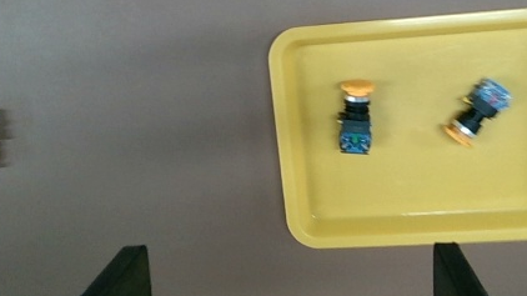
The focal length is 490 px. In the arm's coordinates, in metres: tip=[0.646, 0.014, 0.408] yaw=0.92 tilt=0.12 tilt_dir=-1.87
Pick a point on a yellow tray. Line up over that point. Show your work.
Yellow tray: at (421, 229)
Spot straight below the gripper: (349, 73)
Offset right in the image ≈ 0.085 m
Offset up in the image ≈ -0.182 m
Image right, in the arm's axes = (cos(yaw), sin(yaw)) = (cos(0.92), sin(0.92)) = (0.606, 0.796)
Image up, in the arm's axes = (-sin(yaw), cos(yaw)) = (-0.796, 0.606)
Move = offset right · image right + offset up · image up = 0.085 · (0.606, 0.796) + (-0.182) · (-0.796, 0.606) = (0.196, -0.043) m
Goal = tip + move = (0.646, 0.014) + (0.196, -0.043) = (0.842, -0.029) m
Distance to move = √(0.196² + (-0.043)²) = 0.201 m
Lined up before moving (within 0.02 m)? 0.201 ≥ 0.02, so no
